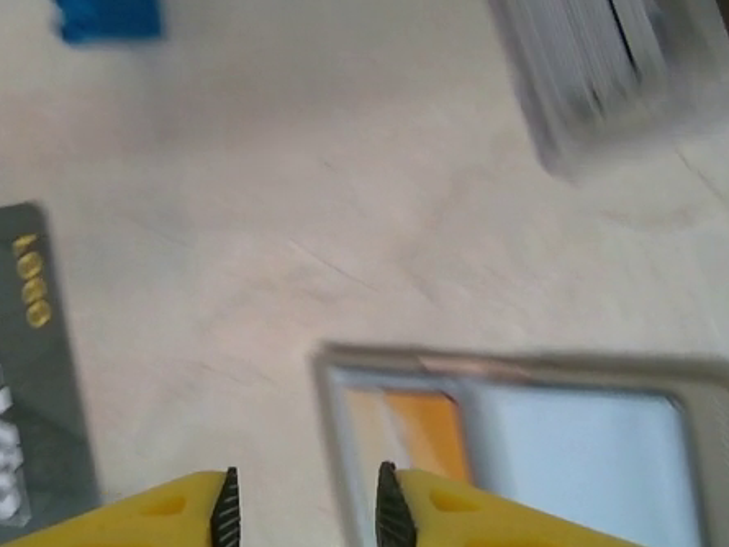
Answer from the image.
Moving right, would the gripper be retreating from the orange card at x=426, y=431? No
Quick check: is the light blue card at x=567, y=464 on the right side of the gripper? Yes
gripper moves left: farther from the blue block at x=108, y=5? No
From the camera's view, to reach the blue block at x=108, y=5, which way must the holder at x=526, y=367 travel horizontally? left
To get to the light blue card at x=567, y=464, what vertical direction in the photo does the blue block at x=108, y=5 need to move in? down
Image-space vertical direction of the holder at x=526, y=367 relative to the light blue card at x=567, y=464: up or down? up
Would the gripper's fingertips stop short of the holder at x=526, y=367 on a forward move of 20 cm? No
